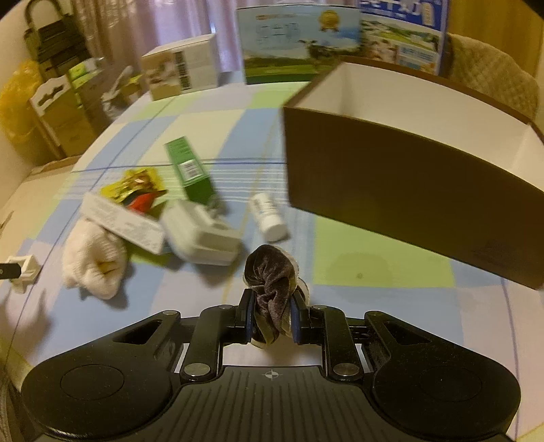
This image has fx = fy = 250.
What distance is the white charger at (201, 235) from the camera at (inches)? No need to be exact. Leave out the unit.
8
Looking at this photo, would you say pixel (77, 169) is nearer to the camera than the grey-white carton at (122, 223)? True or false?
False.
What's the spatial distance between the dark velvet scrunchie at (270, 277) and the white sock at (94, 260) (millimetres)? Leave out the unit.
180
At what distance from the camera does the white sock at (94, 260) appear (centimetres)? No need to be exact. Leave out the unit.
20
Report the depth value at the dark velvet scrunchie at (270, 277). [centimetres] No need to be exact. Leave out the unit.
13
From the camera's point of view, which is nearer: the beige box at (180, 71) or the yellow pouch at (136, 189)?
yellow pouch
